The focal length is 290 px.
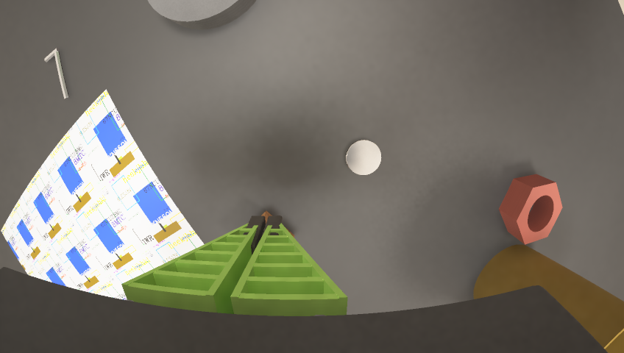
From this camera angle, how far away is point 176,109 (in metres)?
0.142

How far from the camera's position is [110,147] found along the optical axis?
14.6 centimetres

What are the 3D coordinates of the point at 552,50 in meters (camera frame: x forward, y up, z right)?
(0.134, 0.084, 0.160)

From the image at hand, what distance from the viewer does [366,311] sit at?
0.179 metres

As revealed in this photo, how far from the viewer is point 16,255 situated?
0.168m

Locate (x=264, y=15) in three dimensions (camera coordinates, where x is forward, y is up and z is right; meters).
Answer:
(0.131, 0.082, -0.024)

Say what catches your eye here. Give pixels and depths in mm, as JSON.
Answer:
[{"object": "cup", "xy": [561, 285], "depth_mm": 110}, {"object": "coin", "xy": [363, 157], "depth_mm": 149}, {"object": "nut", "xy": [522, 203], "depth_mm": 141}, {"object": "hex key", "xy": [59, 70], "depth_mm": 128}]

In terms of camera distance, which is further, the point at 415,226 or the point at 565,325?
the point at 415,226

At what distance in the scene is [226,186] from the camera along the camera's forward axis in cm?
15.4

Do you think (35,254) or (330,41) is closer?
(330,41)

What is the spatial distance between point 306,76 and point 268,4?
4.4 cm

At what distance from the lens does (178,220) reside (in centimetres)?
15.9

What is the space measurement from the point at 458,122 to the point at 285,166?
0.099 metres

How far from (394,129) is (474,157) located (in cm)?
5.4

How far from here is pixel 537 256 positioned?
0.147m

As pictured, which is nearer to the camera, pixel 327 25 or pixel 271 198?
pixel 327 25

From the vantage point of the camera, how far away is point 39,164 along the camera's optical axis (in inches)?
5.79

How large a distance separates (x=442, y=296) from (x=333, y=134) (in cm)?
13.7
